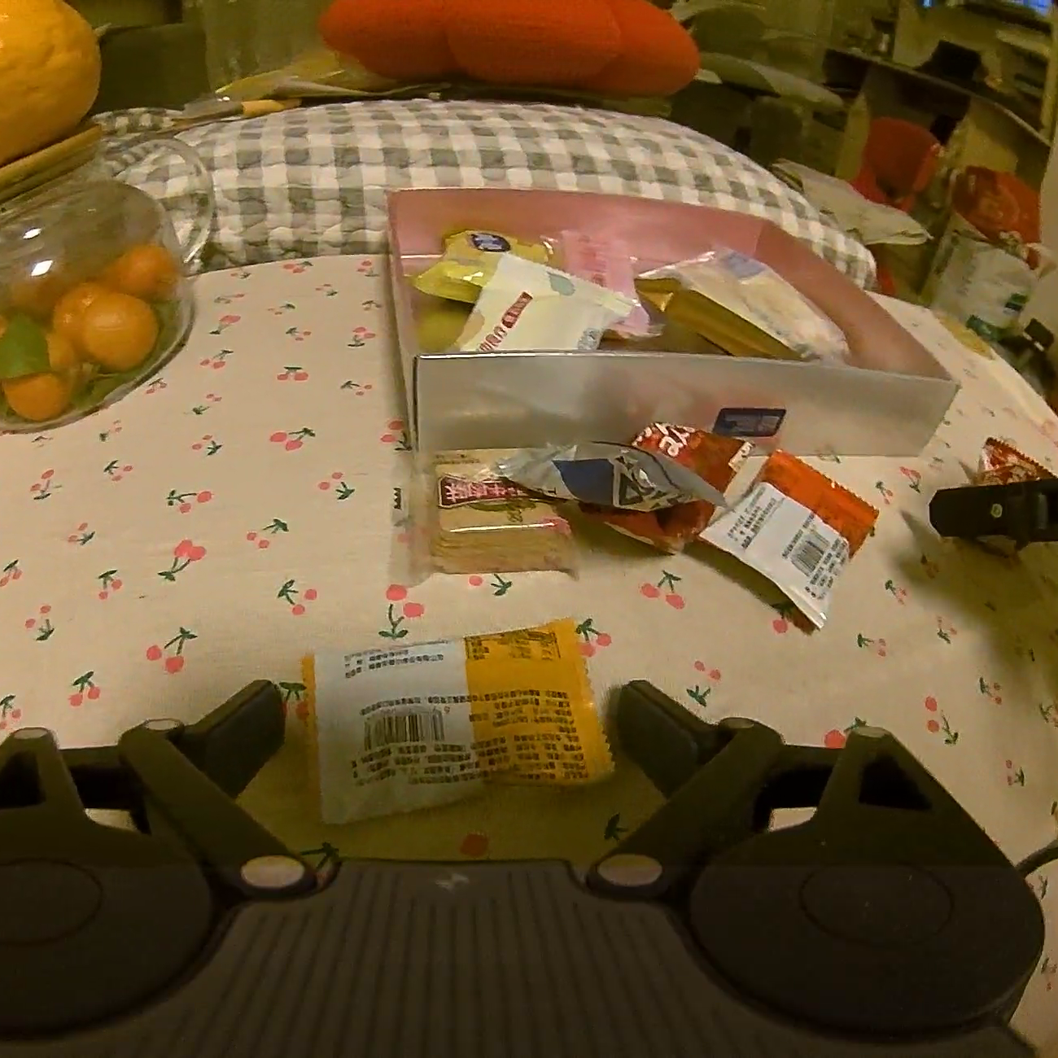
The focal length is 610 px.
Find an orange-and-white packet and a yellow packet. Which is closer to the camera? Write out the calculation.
Orange-and-white packet: pixel (796, 526), depth ≈ 18.1 cm
Yellow packet: pixel (412, 725), depth ≈ 14.4 cm
Depths: 14.4 < 18.1
Closer: yellow packet
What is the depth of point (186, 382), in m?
0.254
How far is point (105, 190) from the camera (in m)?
0.218
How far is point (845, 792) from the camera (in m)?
0.064
